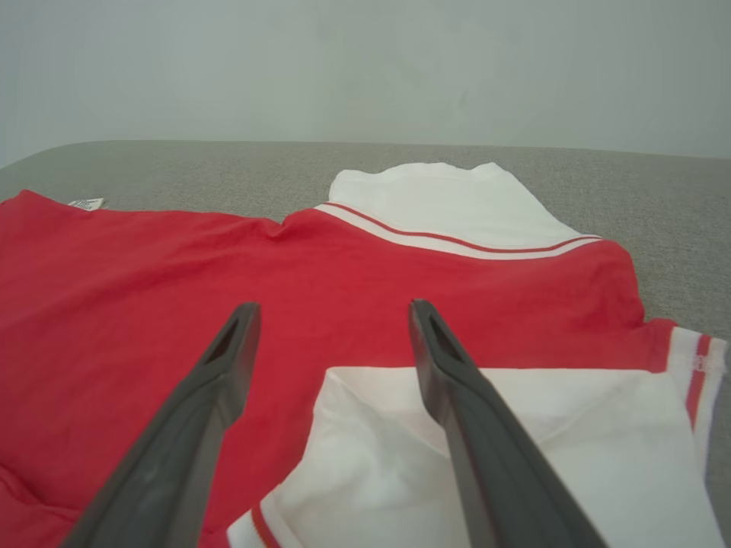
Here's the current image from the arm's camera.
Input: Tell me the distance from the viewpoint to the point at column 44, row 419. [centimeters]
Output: The point at column 44, row 419 sits about 14.1 centimeters away.
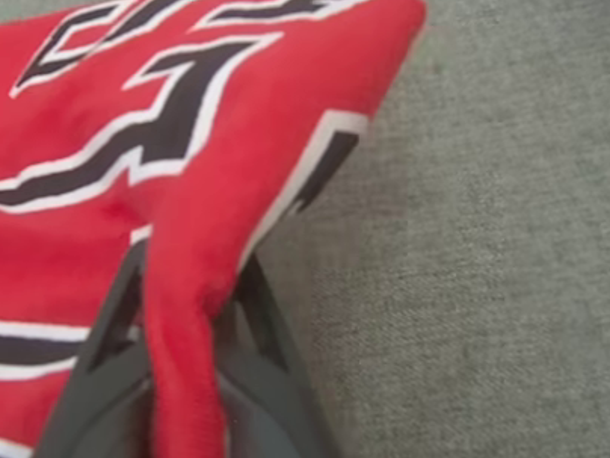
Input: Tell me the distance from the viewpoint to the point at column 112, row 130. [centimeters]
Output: The point at column 112, row 130 sits about 11.8 centimeters away.
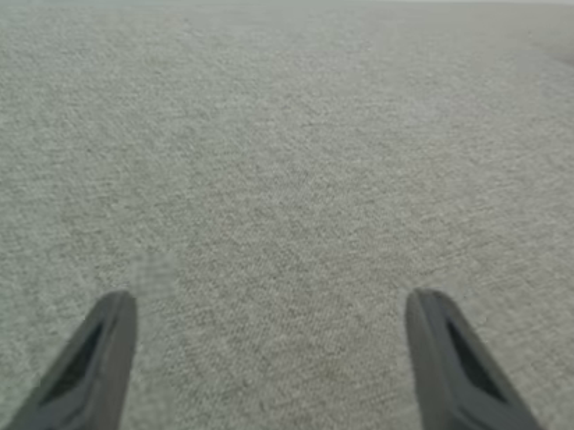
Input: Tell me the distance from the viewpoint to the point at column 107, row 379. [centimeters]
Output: The point at column 107, row 379 sits about 9.0 centimeters away.
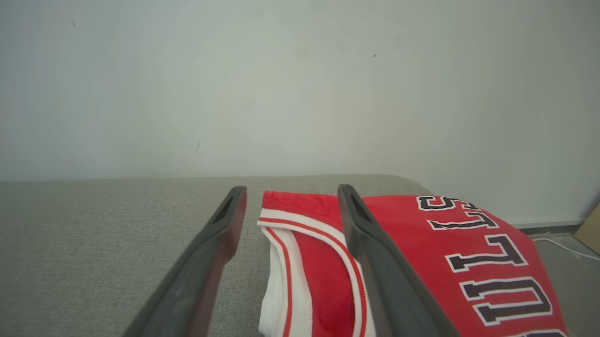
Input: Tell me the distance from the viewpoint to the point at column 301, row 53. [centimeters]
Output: The point at column 301, row 53 sits about 39.9 centimeters away.
